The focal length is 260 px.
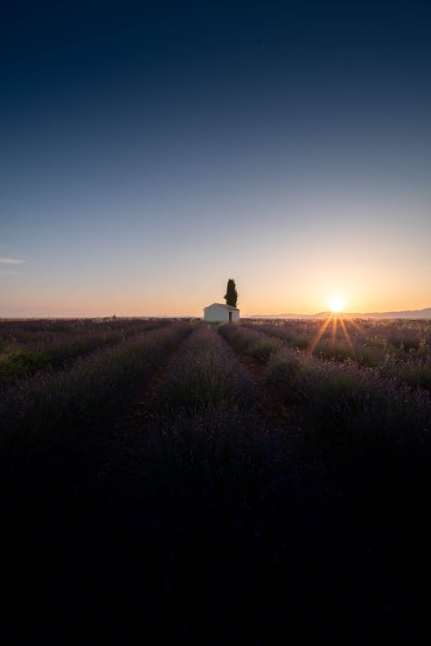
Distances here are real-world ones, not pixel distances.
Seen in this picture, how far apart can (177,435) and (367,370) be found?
144 inches

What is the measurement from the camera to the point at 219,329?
2358 cm

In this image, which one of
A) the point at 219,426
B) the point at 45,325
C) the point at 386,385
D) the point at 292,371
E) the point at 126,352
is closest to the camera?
the point at 219,426

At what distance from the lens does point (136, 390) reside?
208 inches

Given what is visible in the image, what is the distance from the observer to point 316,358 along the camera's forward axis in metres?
5.84

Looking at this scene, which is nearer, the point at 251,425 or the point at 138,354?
the point at 251,425

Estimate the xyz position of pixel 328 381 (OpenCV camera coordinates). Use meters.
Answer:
(1.67, 0.87, 3.91)

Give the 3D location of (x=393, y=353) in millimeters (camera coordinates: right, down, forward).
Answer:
(5011, 862, 7433)

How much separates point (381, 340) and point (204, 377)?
907 centimetres

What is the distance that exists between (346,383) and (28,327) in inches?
789

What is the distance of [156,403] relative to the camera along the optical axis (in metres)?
4.14

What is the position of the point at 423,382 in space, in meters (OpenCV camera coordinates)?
(3.69, 1.06, 4.69)

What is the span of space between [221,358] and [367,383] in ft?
9.29

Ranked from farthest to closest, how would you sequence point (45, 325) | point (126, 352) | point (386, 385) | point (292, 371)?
point (45, 325)
point (126, 352)
point (292, 371)
point (386, 385)

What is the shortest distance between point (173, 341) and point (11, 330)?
26.3ft

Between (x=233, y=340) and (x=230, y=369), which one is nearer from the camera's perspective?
(x=230, y=369)

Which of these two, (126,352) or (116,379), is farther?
(126,352)

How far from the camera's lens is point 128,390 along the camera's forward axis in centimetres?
466

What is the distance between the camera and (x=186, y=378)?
420 centimetres

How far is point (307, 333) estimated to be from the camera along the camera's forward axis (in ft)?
44.4

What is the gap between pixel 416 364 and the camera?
554 centimetres

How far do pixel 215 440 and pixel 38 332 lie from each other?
13.8m

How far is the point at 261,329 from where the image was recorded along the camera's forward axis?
61.6 feet
